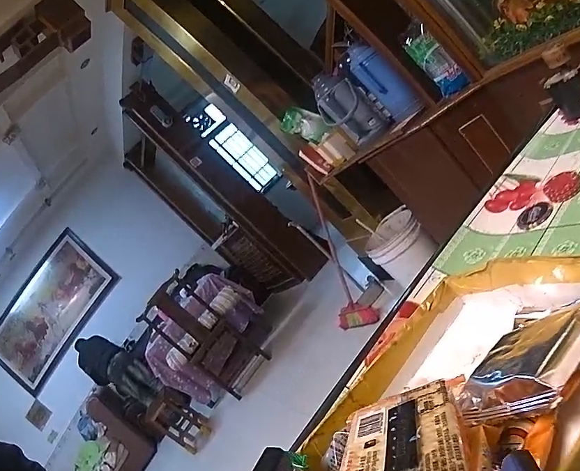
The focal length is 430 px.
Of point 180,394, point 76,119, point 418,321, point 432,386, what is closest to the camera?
point 432,386

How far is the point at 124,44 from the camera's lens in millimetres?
2894

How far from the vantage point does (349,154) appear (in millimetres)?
1912

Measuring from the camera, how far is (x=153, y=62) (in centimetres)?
343.1

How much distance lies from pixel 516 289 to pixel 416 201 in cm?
152.0

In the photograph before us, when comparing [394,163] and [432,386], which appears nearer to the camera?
[432,386]

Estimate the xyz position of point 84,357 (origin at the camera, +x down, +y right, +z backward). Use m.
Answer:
(1.111, -2.250, -4.086)

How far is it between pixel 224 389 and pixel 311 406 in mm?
1260

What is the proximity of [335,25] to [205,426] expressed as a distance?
115.20 inches

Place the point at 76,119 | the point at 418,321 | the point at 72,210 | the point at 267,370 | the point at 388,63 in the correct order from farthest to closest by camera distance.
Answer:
the point at 72,210 > the point at 76,119 > the point at 267,370 > the point at 388,63 > the point at 418,321

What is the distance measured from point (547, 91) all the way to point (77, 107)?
4.17 metres

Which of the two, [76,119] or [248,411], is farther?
[76,119]

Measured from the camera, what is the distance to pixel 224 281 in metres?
3.57

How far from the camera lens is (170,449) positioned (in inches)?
140.74

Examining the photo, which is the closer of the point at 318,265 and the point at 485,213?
the point at 485,213

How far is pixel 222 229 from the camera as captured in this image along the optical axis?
4796 mm

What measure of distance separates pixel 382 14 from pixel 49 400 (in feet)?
16.61

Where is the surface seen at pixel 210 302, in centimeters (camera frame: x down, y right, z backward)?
(49.7, -63.7, -333.9)

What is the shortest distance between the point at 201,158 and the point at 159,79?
92.9 centimetres

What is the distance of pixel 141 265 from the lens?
4.93 metres

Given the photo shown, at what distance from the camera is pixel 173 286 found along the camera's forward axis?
3.26 metres

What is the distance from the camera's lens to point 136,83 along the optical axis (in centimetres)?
363.6

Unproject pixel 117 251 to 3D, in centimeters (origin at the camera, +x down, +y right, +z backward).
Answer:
(8.7, -208.0, -489.0)
